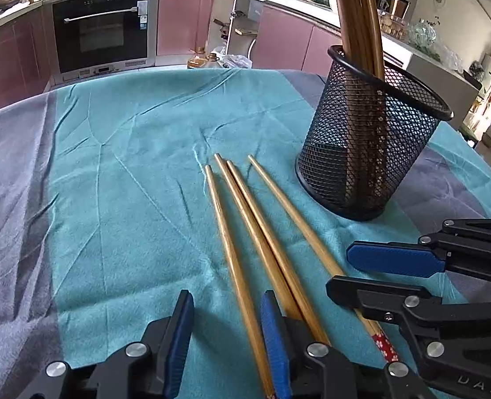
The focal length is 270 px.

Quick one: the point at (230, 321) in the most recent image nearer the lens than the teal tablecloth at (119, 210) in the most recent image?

yep

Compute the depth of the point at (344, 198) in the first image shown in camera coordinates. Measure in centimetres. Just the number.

17.1

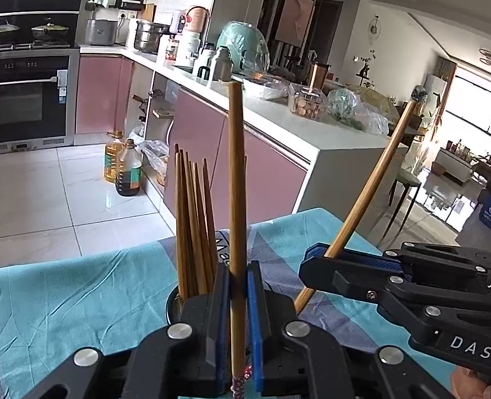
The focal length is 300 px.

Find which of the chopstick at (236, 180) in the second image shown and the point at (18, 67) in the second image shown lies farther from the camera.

point at (18, 67) in the second image shown

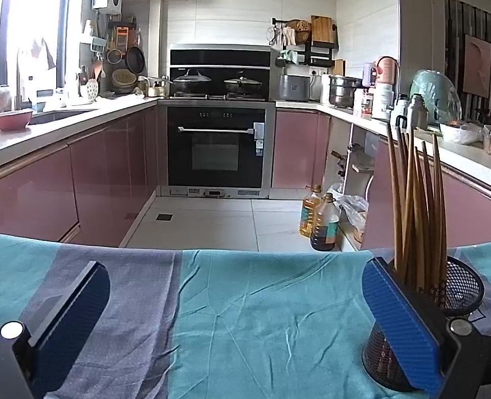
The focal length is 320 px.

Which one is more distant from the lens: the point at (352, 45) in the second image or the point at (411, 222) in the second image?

point at (352, 45) in the second image

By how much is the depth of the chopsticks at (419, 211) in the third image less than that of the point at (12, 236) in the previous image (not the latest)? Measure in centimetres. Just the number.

93.3

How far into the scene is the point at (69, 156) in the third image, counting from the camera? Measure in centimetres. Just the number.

96.5

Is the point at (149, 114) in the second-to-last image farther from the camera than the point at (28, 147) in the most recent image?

yep

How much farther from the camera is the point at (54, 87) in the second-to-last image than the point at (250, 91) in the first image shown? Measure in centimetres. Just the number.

148.1

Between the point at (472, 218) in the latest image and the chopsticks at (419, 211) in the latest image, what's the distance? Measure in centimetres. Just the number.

66.3

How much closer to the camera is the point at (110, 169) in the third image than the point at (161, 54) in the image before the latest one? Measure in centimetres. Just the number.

32.9

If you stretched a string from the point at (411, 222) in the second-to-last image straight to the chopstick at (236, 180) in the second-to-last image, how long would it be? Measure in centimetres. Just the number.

324.5

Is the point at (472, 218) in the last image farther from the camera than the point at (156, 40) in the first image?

nope

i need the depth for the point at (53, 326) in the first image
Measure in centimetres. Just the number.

9.3

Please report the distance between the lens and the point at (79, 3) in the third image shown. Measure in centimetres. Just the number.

170.1

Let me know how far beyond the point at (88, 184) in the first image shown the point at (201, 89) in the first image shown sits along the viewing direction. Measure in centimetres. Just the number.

10.4

